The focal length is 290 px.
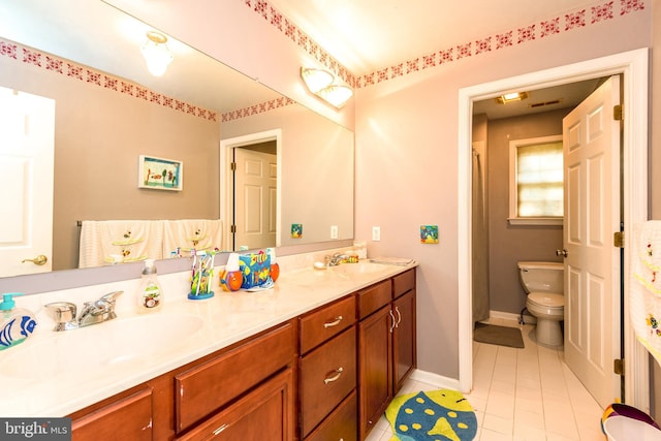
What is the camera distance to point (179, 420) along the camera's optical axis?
676 mm

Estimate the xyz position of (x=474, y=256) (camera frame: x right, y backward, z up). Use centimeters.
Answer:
(153, -308, -39)

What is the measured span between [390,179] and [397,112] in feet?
1.70

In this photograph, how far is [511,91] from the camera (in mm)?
1881

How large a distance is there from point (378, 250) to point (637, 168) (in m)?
1.58

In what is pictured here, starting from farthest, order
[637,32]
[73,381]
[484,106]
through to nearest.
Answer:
[484,106] → [637,32] → [73,381]

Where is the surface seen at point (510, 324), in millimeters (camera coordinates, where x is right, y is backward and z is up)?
(2029, -3256, -1174)

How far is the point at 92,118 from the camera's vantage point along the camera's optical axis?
3.34ft

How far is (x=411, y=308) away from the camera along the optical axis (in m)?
2.07

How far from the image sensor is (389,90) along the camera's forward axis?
2279mm

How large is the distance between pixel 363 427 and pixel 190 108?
1716 mm

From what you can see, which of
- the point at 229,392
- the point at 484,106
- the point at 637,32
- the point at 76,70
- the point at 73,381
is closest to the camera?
the point at 73,381

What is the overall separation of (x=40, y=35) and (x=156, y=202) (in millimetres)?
612

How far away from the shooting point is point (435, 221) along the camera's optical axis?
82.6 inches

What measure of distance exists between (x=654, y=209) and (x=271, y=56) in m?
2.22

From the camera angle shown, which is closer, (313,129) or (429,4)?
(429,4)

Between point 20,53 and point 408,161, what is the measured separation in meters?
2.02

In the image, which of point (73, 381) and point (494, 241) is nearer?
point (73, 381)

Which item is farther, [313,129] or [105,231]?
[313,129]

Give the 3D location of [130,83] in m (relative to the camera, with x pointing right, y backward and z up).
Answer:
(-0.77, -1.11, 0.53)

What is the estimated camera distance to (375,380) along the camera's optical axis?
5.09 feet

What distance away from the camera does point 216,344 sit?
75 centimetres

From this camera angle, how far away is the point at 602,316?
5.91 ft
